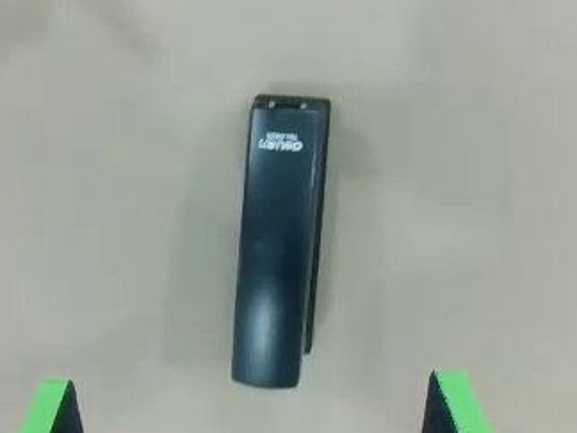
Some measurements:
**Distance from camera: which is greater, the spot at [276, 113] or the spot at [321, 400]?**
the spot at [321, 400]

**Tell me the distance between the spot at [230, 211] and the spot at [321, 400].**
10.5 cm

**What's nearer the camera in this picture, the spot at [114, 412] or the spot at [273, 145]?**
the spot at [273, 145]

**Range to the spot at [230, 211]?**
29.1 cm

**Is the spot at [68, 421] located more distant from the camera compared to the spot at [435, 57]?**
no

**How far would I have to move to get from the spot at [276, 113] to the spot at [435, 57] in a straight line?**
7.5 cm

